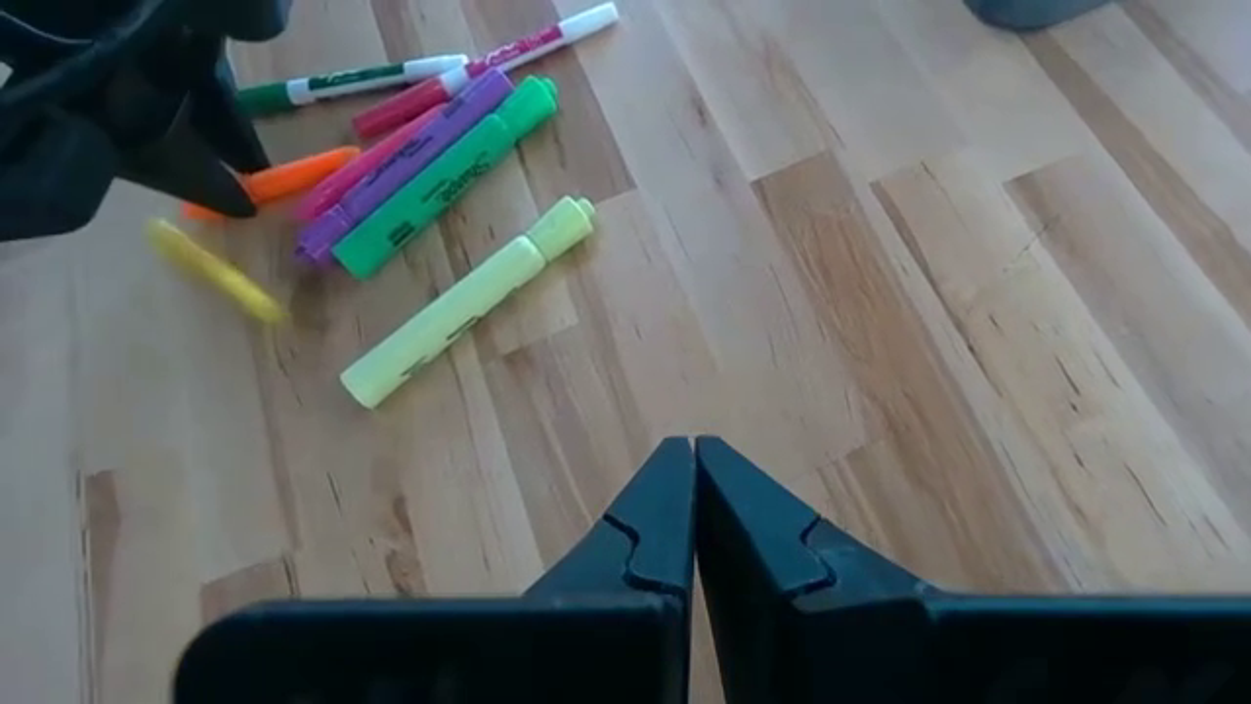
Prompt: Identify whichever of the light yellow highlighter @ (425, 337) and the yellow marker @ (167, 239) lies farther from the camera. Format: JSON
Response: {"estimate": "yellow marker"}

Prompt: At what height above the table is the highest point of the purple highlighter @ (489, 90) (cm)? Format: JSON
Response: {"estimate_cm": 1.6}

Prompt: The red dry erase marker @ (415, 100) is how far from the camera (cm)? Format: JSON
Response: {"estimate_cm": 29.9}

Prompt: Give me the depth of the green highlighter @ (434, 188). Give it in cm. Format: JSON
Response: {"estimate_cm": 27.3}

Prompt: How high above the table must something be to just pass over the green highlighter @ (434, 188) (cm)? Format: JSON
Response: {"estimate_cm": 1.5}

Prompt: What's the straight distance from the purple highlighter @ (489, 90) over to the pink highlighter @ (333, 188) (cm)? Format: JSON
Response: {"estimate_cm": 8.3}

